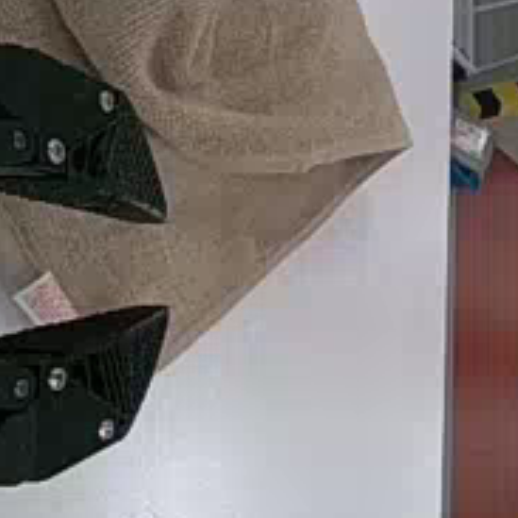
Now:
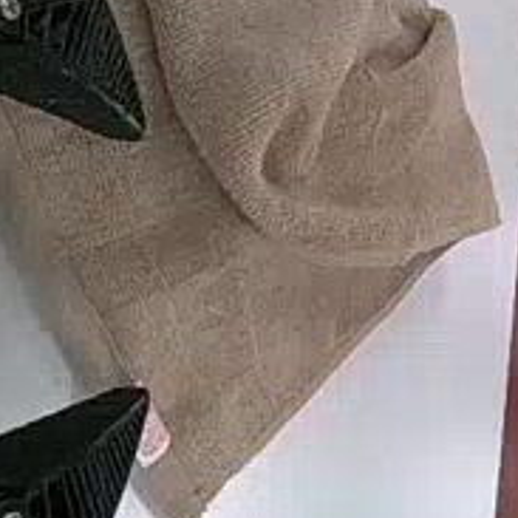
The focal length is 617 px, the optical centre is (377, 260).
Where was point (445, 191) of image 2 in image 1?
[349, 76]
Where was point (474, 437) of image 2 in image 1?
[415, 334]
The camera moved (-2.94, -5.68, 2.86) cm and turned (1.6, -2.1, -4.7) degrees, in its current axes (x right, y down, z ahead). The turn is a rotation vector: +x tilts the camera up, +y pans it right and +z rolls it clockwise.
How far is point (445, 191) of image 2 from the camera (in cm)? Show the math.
Same point in image 1: (349, 76)
Lens distortion: small
With the camera's turn undone = (349, 76) rotated by (-1.6, 2.1, 4.7) degrees = (386, 94)
Parallax in y = 94 − 191 = -97 px
Pixels from centre = 94 − 260 = -166 px
Depth = (focal length × move down − pixels from centre × move ahead) ÷ parallax = (617 × (-5.68) − (-166) × 2.86) ÷ (-97) = (-3504.56 − (-474.76)) ÷ (-97) = -3029.8 ÷ (-97) = 31.2 cm
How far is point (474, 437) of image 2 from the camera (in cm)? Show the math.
Same point in image 1: (415, 334)
Lens distortion: small
With the camera's turn undone = (415, 334) rotated by (-1.6, 2.1, 4.7) degrees = (431, 356)
Parallax in y = 356 − 437 = -81 px
Pixels from centre = 356 − 260 = 96 px
Depth = (focal length × move down − pixels from centre × move ahead) ÷ parallax = (617 × (-5.68) − 96 × 2.86) ÷ (-81) = (-3504.56 − 274.56) ÷ (-81) = -3779.12 ÷ (-81) = 46.7 cm
